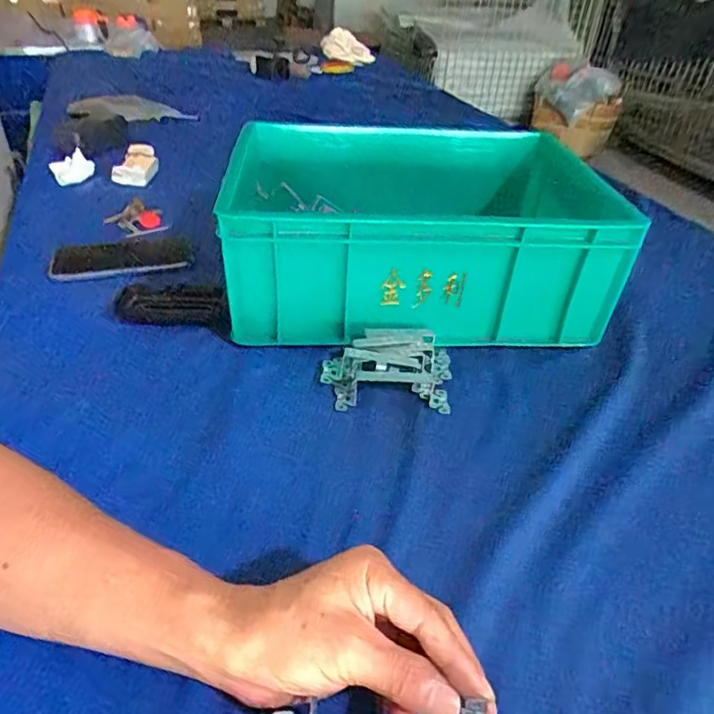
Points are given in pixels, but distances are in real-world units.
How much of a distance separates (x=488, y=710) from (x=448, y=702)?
0.074 ft

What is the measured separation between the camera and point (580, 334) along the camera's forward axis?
0.584 meters

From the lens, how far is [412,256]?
20.80 inches

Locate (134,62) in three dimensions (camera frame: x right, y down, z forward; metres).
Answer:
(-0.667, -0.883, 1.672)

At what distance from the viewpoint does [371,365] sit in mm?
520

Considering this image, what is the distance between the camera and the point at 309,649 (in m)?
0.271

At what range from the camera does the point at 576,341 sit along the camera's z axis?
58.9 centimetres

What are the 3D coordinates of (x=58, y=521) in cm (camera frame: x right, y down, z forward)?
(-17.8, 9.8, 33.3)

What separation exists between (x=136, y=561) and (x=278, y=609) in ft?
0.300

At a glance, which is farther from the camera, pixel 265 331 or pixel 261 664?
pixel 265 331

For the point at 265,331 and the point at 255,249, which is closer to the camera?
the point at 255,249

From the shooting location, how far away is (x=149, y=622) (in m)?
0.297

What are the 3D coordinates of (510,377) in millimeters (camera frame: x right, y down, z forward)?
(161, 21, 583)

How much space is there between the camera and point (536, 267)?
0.542 metres

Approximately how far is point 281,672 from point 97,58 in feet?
6.429

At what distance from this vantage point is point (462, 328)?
0.582 meters

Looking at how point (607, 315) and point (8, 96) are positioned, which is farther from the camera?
point (8, 96)

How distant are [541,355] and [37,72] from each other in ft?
5.557

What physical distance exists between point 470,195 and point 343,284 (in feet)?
1.116

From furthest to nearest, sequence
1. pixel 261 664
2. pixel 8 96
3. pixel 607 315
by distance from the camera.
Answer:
pixel 8 96
pixel 607 315
pixel 261 664

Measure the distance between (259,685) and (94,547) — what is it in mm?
123

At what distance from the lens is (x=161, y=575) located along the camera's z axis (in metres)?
0.311

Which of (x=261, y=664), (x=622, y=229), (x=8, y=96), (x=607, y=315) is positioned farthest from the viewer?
(x=8, y=96)
